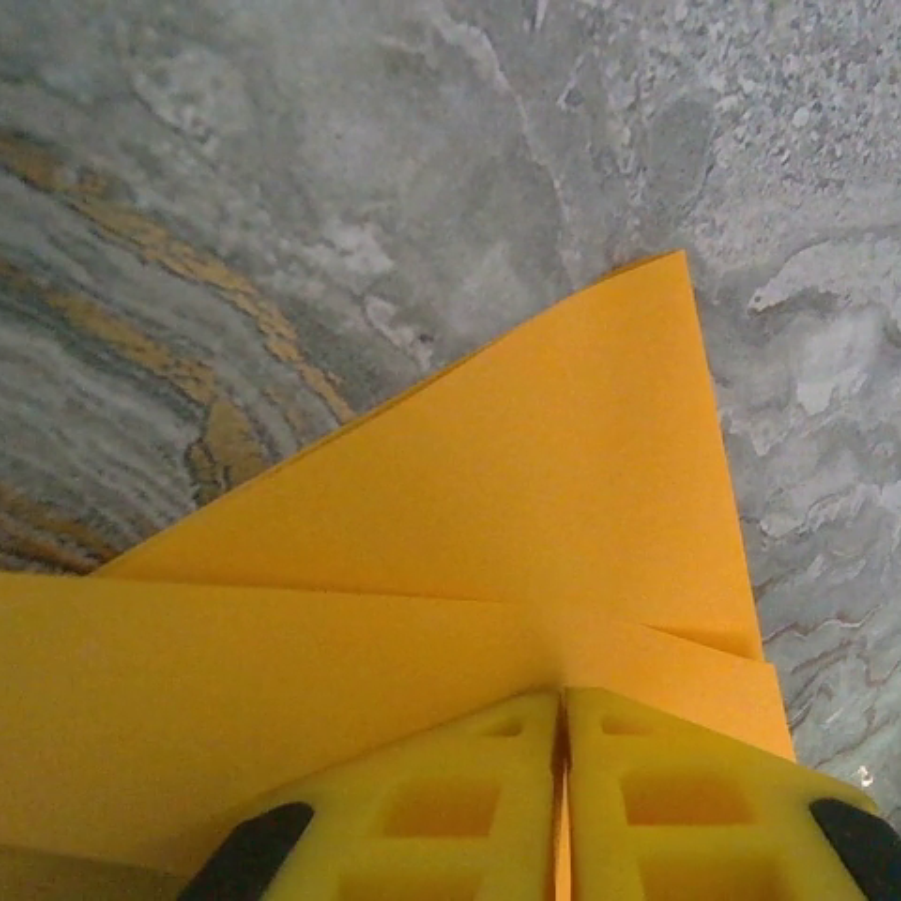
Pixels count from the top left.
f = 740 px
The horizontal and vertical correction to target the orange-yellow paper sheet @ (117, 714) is 3.5 cm left and 2.8 cm up.
